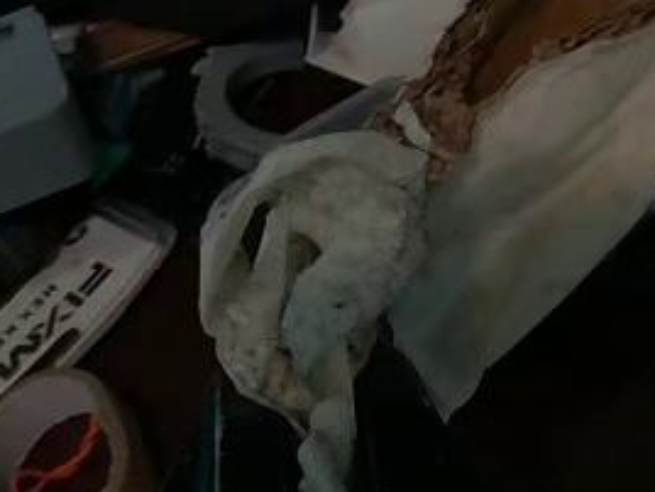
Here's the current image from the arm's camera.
1. From this vantage point, how far off is the crumpled paper scrap near (587, 111) in centimetres? Tell me briefly.
Approximately 11 centimetres.
2. Can you tell how far point (328, 351) is from the camera in centimetres? Tell me briefly.
Approximately 9 centimetres.
3. dist the crumpled paper scrap near (587, 111) to point (40, 182) in centimetres? Tell me briefly.
Around 20 centimetres.
4. Of point (546, 33) and point (40, 182), which is a longer way from the camera? Tell me briefly.
point (40, 182)
